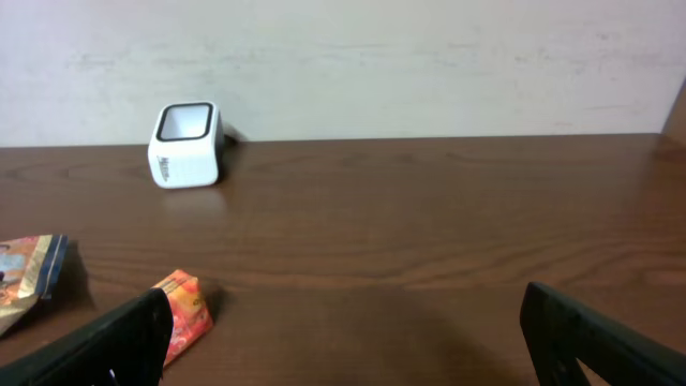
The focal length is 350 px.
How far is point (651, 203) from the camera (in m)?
0.40
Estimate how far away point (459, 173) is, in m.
0.48
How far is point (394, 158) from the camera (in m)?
0.52
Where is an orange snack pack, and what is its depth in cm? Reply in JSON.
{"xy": [179, 285], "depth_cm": 24.8}
